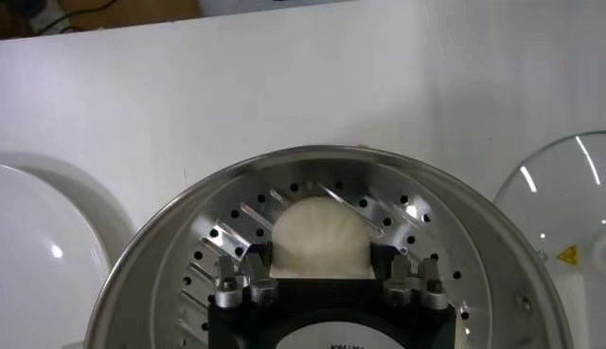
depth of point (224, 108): 391 millimetres.
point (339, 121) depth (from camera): 397 millimetres.
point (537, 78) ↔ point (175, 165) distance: 476 millimetres.
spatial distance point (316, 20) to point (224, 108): 159 millimetres.
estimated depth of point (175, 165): 392 millimetres.
